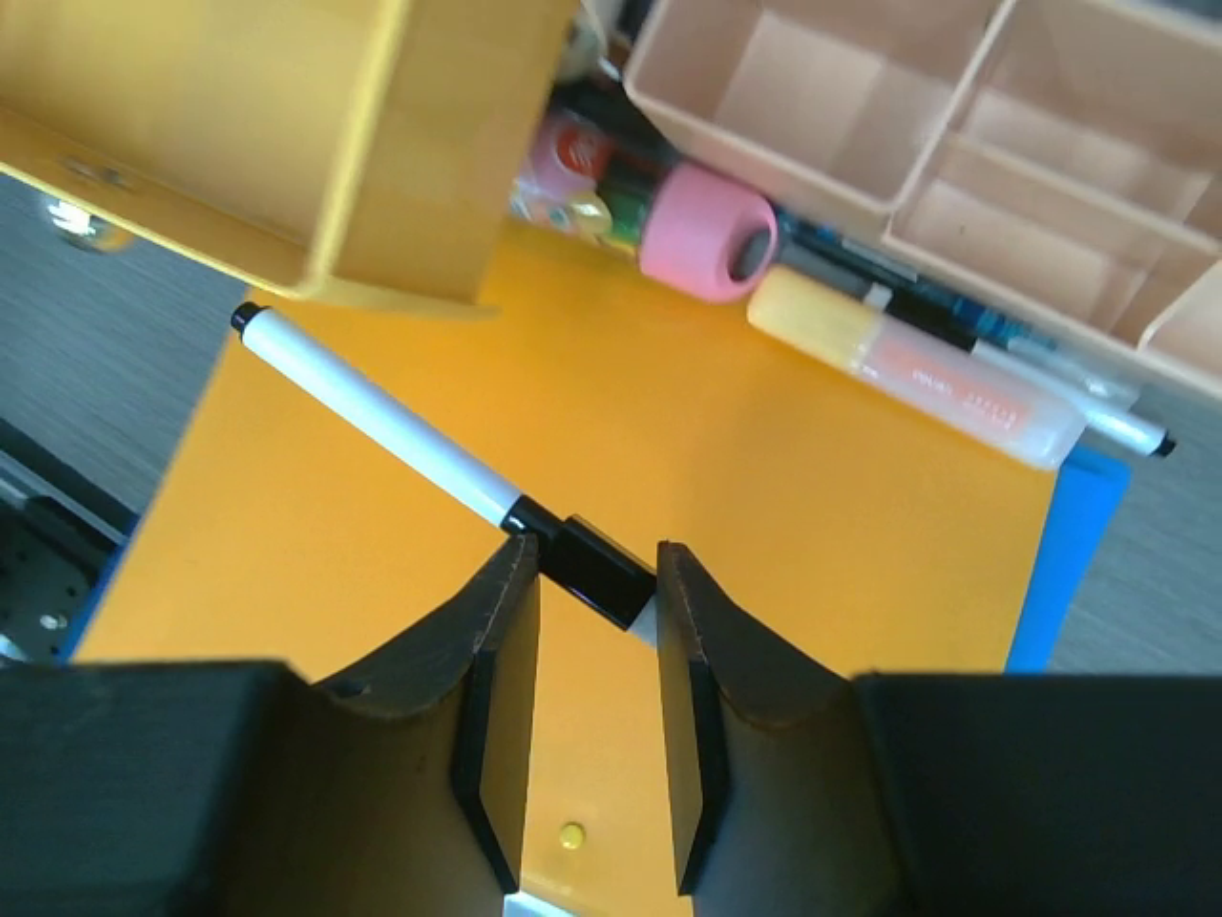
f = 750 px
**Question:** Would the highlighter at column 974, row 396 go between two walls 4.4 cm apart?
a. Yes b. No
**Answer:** a.

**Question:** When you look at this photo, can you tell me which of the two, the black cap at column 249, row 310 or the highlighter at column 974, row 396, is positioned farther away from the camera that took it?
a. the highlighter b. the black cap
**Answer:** a.

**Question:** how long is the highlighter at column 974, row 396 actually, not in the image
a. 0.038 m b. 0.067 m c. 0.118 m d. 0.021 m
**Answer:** c.

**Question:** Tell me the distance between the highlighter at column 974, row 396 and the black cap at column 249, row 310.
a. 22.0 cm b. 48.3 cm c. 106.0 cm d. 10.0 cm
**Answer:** a.

